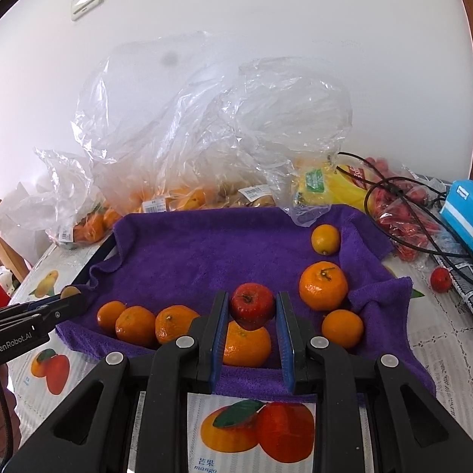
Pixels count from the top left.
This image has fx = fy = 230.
**Question:** Not the length, the width: how wide is the small red apple, in centimetres? No need to be exact.
**Answer:** Around 2 centimeters

**Question:** Give the depth of the orange relative to the camera. I need it in centimetres. No need to be exact.
**Answer:** Around 15 centimeters

